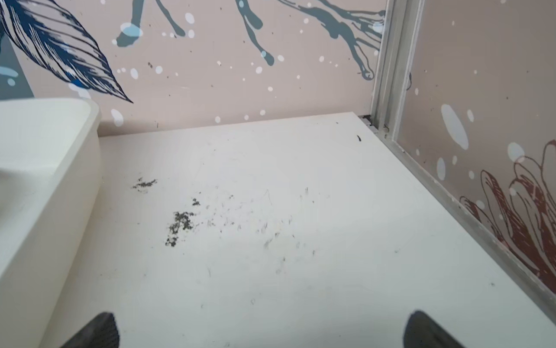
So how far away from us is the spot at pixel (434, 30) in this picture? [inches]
15.6 inches or so.
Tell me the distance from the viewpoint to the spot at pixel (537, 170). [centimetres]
It's 29.0 centimetres away.
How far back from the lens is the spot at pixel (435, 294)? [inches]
Estimated at 9.7 inches.
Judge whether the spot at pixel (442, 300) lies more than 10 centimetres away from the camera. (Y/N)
Y
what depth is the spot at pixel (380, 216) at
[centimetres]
31.5 centimetres or so.
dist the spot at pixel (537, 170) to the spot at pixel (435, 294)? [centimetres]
Around 15.7 centimetres, point to point.
